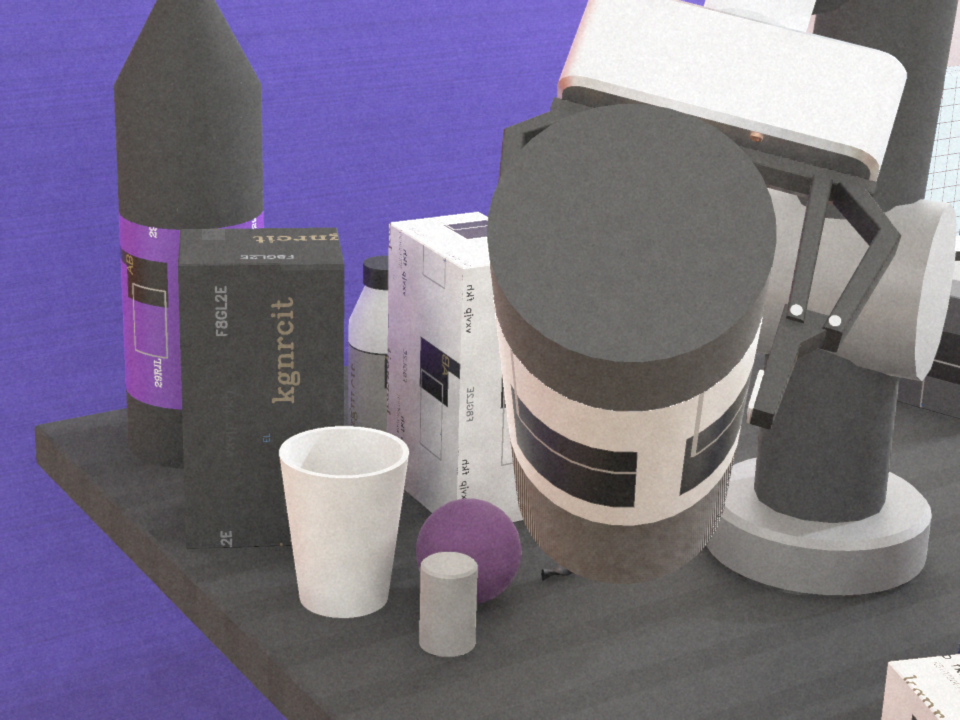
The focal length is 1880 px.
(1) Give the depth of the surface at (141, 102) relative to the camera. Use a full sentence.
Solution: From the lens, the surface at (141, 102) is about 109.7 cm away.
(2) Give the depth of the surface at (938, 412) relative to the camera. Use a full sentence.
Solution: From the lens, the surface at (938, 412) is about 129.4 cm away.
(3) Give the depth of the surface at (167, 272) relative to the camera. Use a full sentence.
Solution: From the lens, the surface at (167, 272) is about 112.8 cm away.
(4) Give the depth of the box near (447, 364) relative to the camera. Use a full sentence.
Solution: From the lens, the box near (447, 364) is about 107.2 cm away.
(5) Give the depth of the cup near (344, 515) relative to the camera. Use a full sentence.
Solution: From the lens, the cup near (344, 515) is about 96.9 cm away.
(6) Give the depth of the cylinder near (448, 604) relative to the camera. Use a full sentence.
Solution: From the lens, the cylinder near (448, 604) is about 95.0 cm away.
